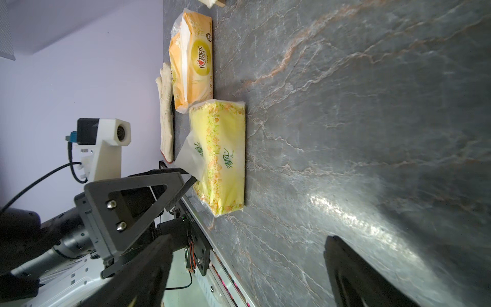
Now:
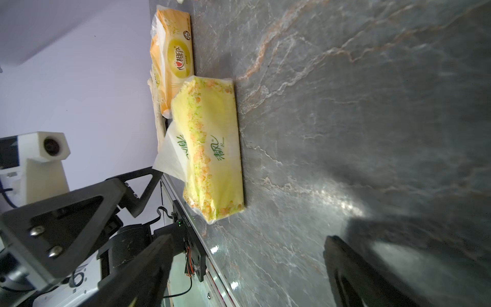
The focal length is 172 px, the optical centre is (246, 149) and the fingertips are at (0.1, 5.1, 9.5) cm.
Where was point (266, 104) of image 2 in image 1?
[290, 99]
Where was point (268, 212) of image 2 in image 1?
[286, 196]
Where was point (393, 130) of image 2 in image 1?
[407, 116]
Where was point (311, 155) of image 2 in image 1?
[332, 141]
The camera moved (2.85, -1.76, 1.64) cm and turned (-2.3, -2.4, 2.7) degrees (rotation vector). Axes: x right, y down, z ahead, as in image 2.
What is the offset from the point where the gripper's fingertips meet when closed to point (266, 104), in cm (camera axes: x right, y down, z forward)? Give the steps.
Same point in image 1: (290, 99)
Lens distortion: small
Without the rotation = (290, 99) rotated by (2.3, 2.4, -2.7) degrees = (296, 89)
Shift in x = 296 - 266 = 30 px
Pixels from centre = 296 - 246 = 50 px
Depth = (focal length * move right - pixels from centre * move ahead) / shift = (172 * 2.85 - 50 * 1.64) / 30 = (490.2 - 82) / 30 = 408.2 / 30 = 13.6 cm
Right of the camera ~ 1.6 cm
Down from the camera ~ -3.3 cm
Offset = (right, down, depth) - fingertips = (1.6, -3.3, 13.6) - (0.1, 5.1, 9.5) = (1.5, -8.4, 4.1) cm
Between the fingers? no
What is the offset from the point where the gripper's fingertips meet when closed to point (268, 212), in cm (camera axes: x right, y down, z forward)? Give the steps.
Same point in image 1: (286, 196)
Lens distortion: small
Without the rotation = (286, 196) rotated by (2.3, 2.4, -2.7) degrees = (295, 187)
Shift in x = 295 - 268 = 27 px
Pixels from centre = 295 - 246 = 49 px
Depth = (focal length * move right - pixels from centre * move ahead) / shift = (172 * 2.85 - 49 * 1.64) / 27 = (490.2 - 80.36) / 27 = 409.84 / 27 = 15.2 cm
Right of the camera ~ 2.0 cm
Down from the camera ~ 5.2 cm
Offset = (right, down, depth) - fingertips = (2.0, 5.2, 15.2) - (0.1, 5.1, 9.5) = (1.9, 0.1, 5.7) cm
Between the fingers? no
